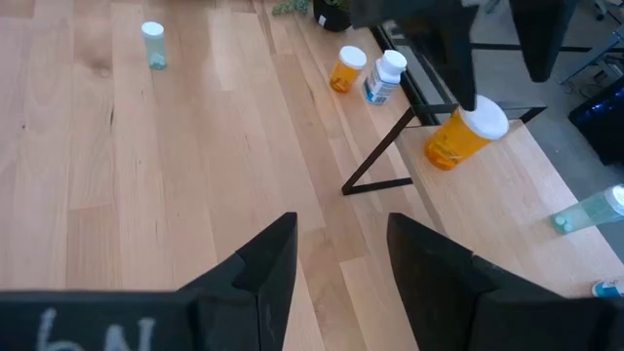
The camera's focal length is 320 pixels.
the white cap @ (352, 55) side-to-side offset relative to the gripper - 0.051 meters to the right
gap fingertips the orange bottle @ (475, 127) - 0.211 meters
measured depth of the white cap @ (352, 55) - 0.503 meters
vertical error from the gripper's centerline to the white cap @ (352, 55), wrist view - 0.057 meters up
